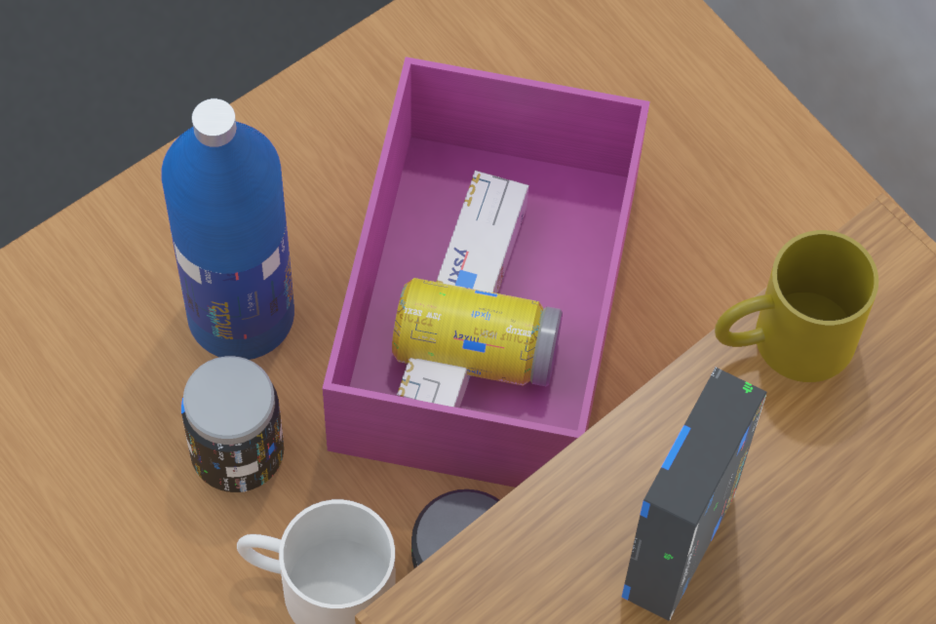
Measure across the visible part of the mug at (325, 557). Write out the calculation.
Real size ≈ 9.1 cm
Opposite edges: (283, 591), (378, 516)
Apparent size = √((378 - 283)² + (591 - 516)²) = 121 px
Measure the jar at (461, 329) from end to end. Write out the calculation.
Real size ≈ 12.7 cm
Opposite edges: (396, 317), (555, 348)
Apparent size = √((555 - 396)² + (348 - 317)²) = 162 px
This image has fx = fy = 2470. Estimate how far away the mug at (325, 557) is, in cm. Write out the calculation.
Depth = focal length · real size / apparent size = 2470 · 9.1 / 121 = 185.8 cm
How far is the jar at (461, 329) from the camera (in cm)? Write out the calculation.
Depth = focal length · real size / apparent size = 2470 · 12.7 / 162 = 193.6 cm
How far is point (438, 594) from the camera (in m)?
1.62
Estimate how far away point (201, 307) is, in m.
1.93
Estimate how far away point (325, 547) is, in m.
1.93
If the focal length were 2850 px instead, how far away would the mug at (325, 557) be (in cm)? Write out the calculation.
Depth = focal length · real size / apparent size = 2850 · 9.1 / 121 = 214.3 cm
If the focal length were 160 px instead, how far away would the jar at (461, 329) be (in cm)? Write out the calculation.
Depth = focal length · real size / apparent size = 160 · 12.7 / 162 = 12.5 cm
